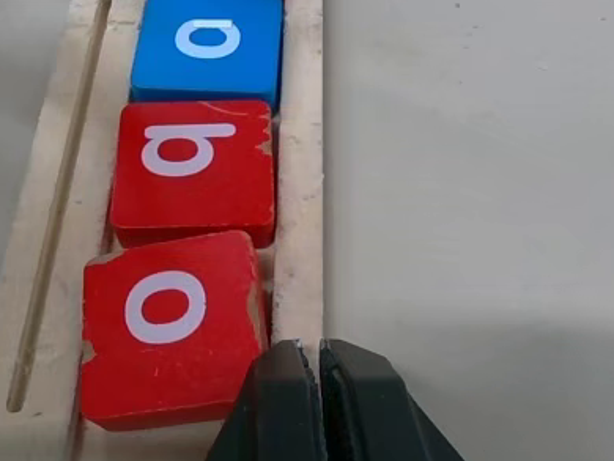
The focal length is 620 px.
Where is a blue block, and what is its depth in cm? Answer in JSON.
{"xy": [207, 46], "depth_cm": 13.6}
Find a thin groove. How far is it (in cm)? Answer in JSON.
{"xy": [46, 260], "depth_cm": 11.9}
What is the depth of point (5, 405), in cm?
10.7
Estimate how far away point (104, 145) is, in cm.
13.1
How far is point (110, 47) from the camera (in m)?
0.14
